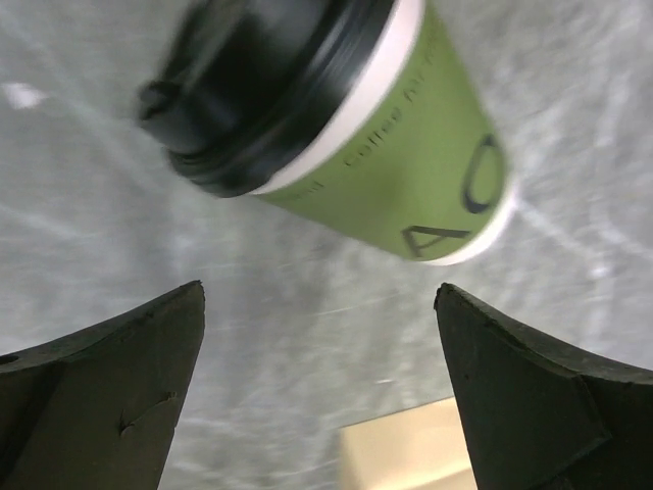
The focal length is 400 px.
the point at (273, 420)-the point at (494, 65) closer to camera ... the point at (494, 65)
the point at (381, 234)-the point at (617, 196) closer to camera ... the point at (381, 234)
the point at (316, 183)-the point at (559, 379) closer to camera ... the point at (559, 379)
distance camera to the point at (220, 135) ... 92 mm
